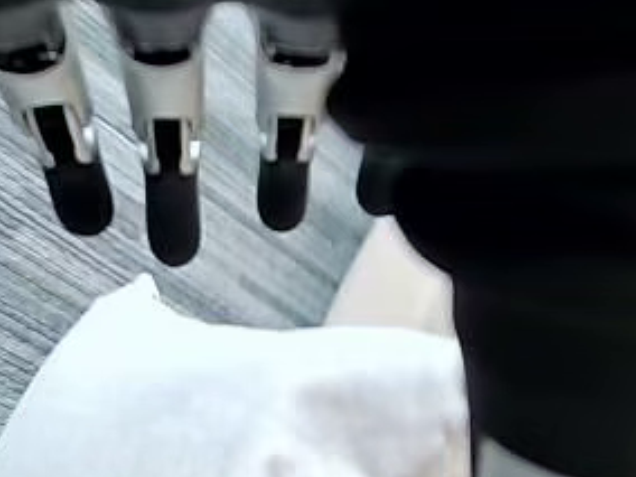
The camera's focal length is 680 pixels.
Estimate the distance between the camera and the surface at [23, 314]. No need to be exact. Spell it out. sixty-one centimetres
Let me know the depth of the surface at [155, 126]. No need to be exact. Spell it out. sixteen centimetres
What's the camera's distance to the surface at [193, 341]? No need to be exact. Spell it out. forty-two centimetres
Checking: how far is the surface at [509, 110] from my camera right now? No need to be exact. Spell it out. five centimetres
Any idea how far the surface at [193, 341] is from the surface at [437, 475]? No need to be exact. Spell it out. seventeen centimetres
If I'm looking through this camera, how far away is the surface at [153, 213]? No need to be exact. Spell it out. seventeen centimetres
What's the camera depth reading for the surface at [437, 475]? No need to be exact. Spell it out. thirty-six centimetres
